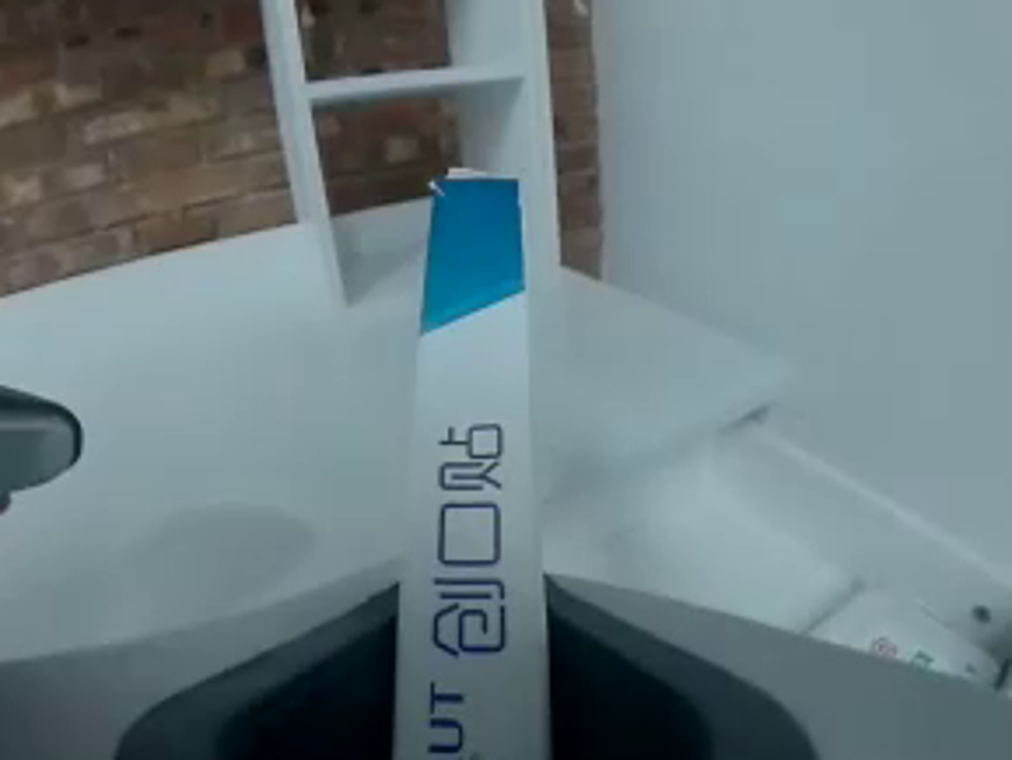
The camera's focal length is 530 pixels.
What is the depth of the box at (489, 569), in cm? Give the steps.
True size ≈ 2.4 cm
Edges: (407, 569), (541, 569)
Apparent size = 541 - 407 = 134 px
Depth = focal length · true size / apparent size = 530 · 2.4 / 134 = 9.5 cm
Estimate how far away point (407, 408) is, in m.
0.411
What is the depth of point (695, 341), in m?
0.467
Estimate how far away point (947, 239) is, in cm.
47.1
